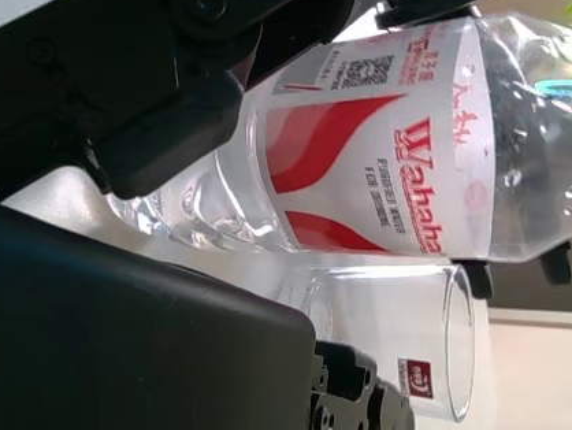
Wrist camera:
How far does the spot at pixel x=349, y=233 lie from the point of view of this shot?
Options: 28 cm | 7 cm | 14 cm
Answer: 14 cm
The spot at pixel x=292, y=82 — depth?
Options: 14 cm | 25 cm | 47 cm
Answer: 14 cm
What depth does the camera see the spot at pixel x=22, y=317 at?
Options: 3 cm | 1 cm | 5 cm
Answer: 5 cm
Between the spot at pixel x=457, y=301 and the spot at pixel x=147, y=315, which is at greater depth?
Options: the spot at pixel x=147, y=315 | the spot at pixel x=457, y=301
Answer: the spot at pixel x=457, y=301
What's the camera depth reading for the spot at pixel x=333, y=128?
Options: 12 cm | 34 cm | 20 cm | 8 cm
Answer: 12 cm
Compute the depth of the spot at pixel x=408, y=300 in camera coordinates.
Options: 27 cm | 104 cm | 53 cm | 206 cm
Answer: 27 cm
